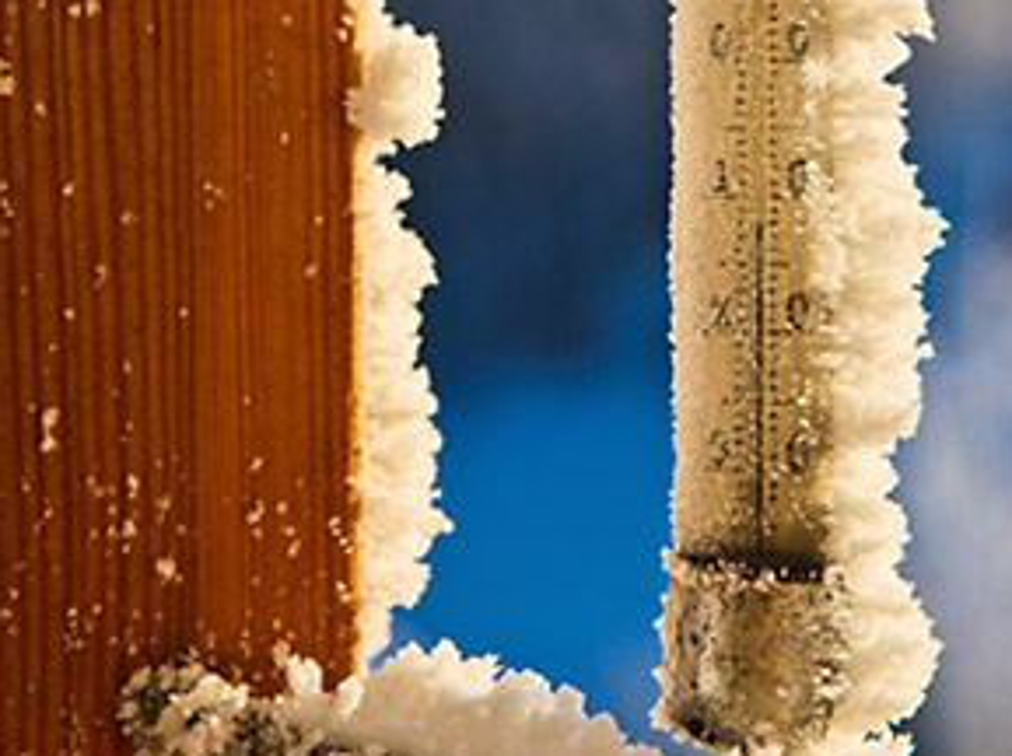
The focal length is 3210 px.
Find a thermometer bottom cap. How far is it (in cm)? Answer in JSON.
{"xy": [751, 652], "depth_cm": 39.1}
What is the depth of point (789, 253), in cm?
39.8
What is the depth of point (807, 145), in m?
0.400
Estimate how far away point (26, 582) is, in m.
0.382
